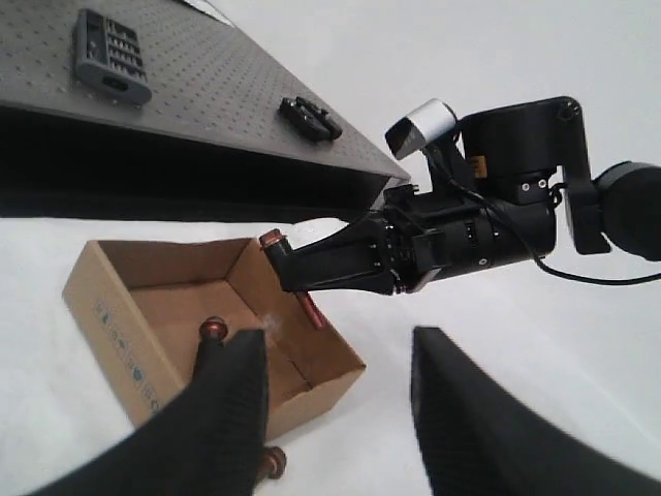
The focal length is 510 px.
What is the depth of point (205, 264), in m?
0.41
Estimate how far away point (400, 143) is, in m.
0.31
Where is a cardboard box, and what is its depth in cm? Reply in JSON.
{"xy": [155, 338], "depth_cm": 28.5}
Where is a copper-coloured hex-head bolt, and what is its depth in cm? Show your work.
Position in the image: (214, 328)
Edge pixels: (200, 325), (228, 329)
Span in the image = √((228 - 200)² + (329 - 325)²) = 28 px
True span ≈ 2.0 cm
Distance = focal length · true span / span in the image = 510 · 2.0 / 28 = 36.4 cm
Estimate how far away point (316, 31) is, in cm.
104.2
